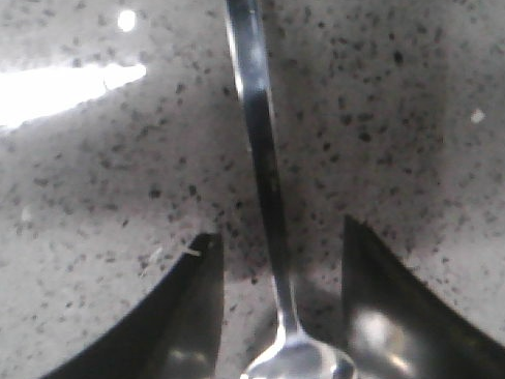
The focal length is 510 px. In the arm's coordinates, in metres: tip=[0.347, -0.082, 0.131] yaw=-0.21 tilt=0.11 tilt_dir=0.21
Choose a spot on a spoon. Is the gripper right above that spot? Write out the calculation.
Spoon: pixel (299, 362)
Where the gripper would land: (282, 232)
Offset right in the picture ≈ 0.002 m
Offset up in the picture ≈ -0.035 m
Picture right, in the arm's axes = (cos(yaw), sin(yaw)) = (cos(-0.21), sin(-0.21)) = (0.978, -0.208)
Picture up, in the arm's axes = (-sin(yaw), cos(yaw)) = (0.208, 0.978)
Move = offset right * picture right + offset up * picture up = 0.002 * (0.978, -0.208) + (-0.035) * (0.208, 0.978) = (-0.005, -0.035) m
New position = tip + move = (0.347, -0.082) + (-0.005, -0.035) = (0.342, -0.117) m
Distance to move = sqrt((-0.005)^2 + (-0.035)^2) = 0.035 m
Lined up (within 0.02 m)? 0.035 >= 0.02, so no
